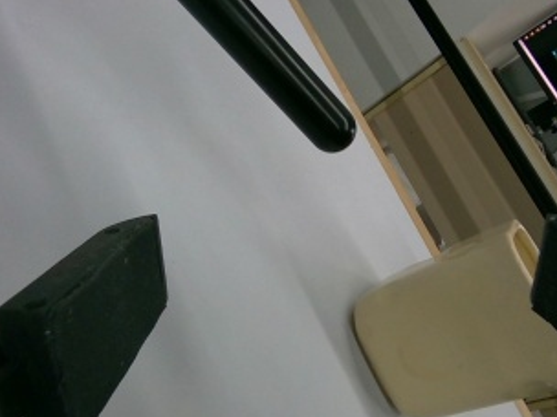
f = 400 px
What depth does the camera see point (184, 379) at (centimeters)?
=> 15.7cm
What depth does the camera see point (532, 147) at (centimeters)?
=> 114.7cm
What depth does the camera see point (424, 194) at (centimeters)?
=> 144.7cm
